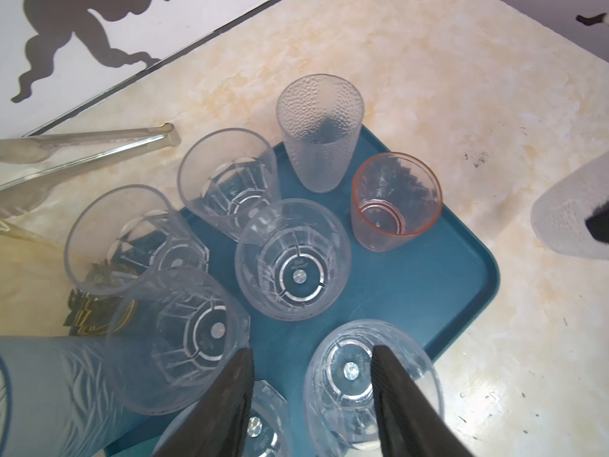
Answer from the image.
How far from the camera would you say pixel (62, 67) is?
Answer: 36.0cm
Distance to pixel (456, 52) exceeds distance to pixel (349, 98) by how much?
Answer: 13.1cm
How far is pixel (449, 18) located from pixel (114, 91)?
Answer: 53.7cm
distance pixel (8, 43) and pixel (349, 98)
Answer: 43.2cm
